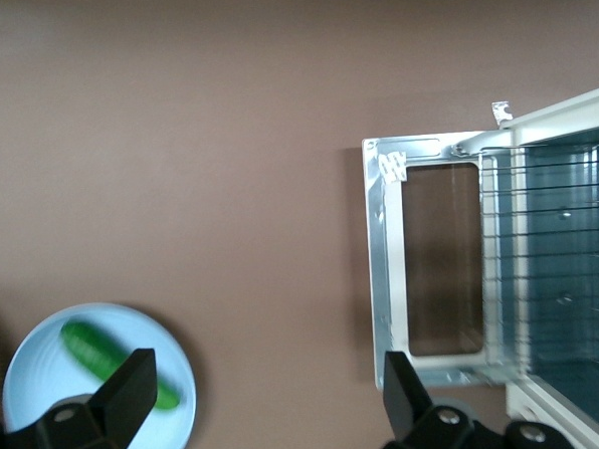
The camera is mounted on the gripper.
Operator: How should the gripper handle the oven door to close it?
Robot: Push it gently upward, keeping clear of the hinges
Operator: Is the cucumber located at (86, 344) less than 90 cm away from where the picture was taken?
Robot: yep
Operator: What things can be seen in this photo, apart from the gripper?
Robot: A plate, a cucumber and an open toaster oven with a wire rack
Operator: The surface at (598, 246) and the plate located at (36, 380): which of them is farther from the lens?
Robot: the plate located at (36, 380)
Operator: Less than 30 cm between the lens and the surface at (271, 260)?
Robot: nope
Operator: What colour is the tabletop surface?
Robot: Brown
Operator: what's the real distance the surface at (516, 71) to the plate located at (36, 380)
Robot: 70.5 cm
